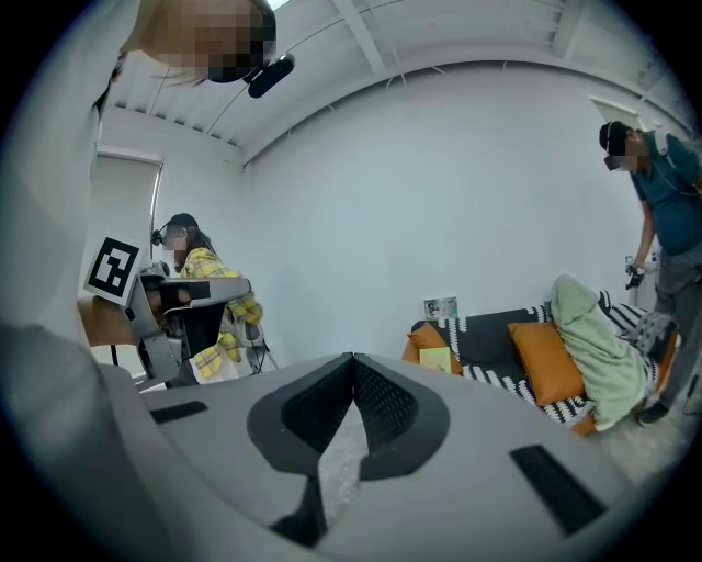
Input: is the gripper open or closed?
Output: it looks closed, with the tips of its two dark fingers touching.
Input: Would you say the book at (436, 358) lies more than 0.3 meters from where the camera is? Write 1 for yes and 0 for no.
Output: 1
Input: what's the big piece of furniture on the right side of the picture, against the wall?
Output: it's a dark couch with cushions and blankets on it.
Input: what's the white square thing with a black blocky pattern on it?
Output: it's a printed marker tag, the kind cameras use for tracking.
